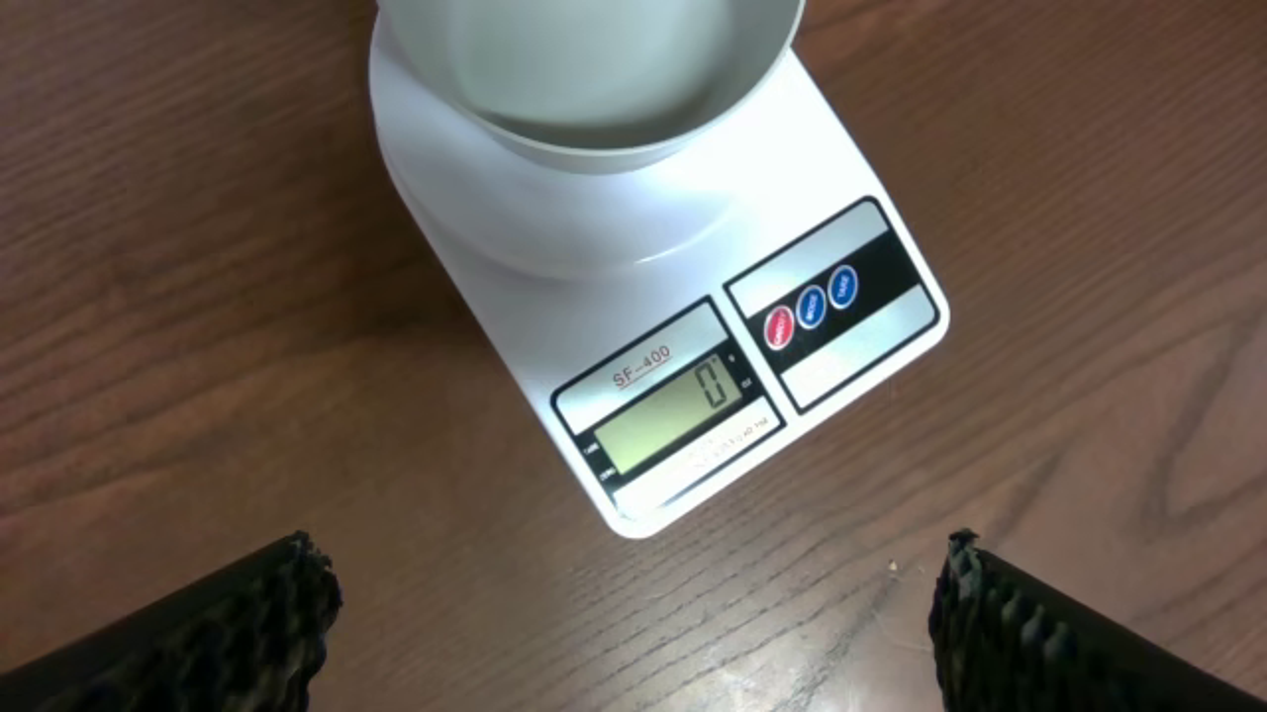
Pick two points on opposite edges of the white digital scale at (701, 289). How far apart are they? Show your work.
Real span ≈ 15.1 cm
Edges: (469, 307), (816, 90)
Span in the image = √((816 − 469)² + (307 − 90)²) = 409 px
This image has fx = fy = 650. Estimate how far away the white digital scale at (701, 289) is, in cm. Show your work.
Distance = focal length × real span ÷ span in the image = 650 × 15.1 ÷ 409 = 24.0 cm
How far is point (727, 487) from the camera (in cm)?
24.3
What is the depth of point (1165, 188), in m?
0.27
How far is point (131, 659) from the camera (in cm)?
6.2
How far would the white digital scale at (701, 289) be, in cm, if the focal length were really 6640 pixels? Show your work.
Distance = focal length × real span ÷ span in the image = 6640 × 15.1 ÷ 409 = 245.1 cm
